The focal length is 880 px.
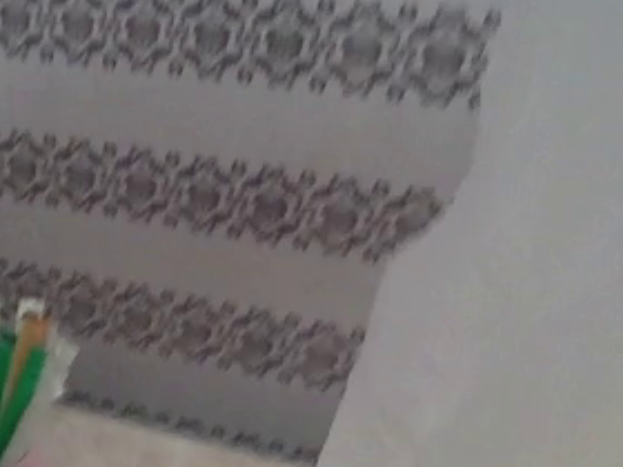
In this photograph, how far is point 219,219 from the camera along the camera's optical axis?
76.8 cm

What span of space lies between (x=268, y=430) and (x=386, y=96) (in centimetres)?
33.1

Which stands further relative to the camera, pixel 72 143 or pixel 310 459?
pixel 310 459

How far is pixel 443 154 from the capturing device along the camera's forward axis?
2.317ft

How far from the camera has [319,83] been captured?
0.709 m

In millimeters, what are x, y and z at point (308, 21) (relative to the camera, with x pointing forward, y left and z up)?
(695, 5, 158)

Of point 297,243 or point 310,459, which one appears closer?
point 297,243

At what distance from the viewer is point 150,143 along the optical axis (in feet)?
2.494

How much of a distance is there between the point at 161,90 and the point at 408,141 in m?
0.205

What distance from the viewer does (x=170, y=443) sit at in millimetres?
760

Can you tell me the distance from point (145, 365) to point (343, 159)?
0.286m

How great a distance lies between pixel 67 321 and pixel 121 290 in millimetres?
75

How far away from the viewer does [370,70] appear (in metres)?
0.697

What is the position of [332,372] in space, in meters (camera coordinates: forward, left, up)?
(0.793, -0.018, -0.125)

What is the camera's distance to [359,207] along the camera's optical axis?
0.736 metres

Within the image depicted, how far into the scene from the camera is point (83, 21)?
2.411ft

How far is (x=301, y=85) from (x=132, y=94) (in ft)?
0.478

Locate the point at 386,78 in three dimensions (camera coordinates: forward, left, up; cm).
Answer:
(69.8, -5.2, 11.4)

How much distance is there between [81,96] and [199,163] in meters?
0.120

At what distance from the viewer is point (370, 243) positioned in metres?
0.745
